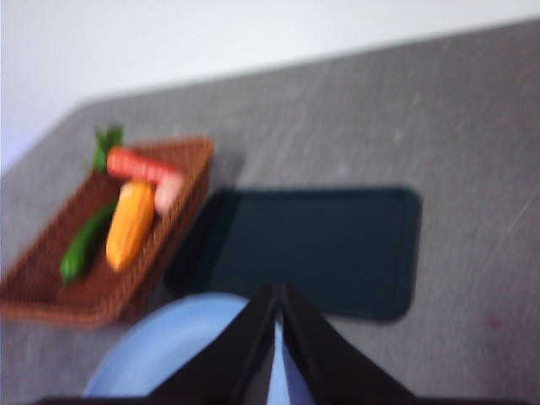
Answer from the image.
**If the image gets a direction arrow showing which way the green pepper at (83, 246) must move to reach the gripper, does it point right or left?**
right

**If the green pepper at (83, 246) must end up exactly halfway across the photo, which way does it travel, left or right?**
right

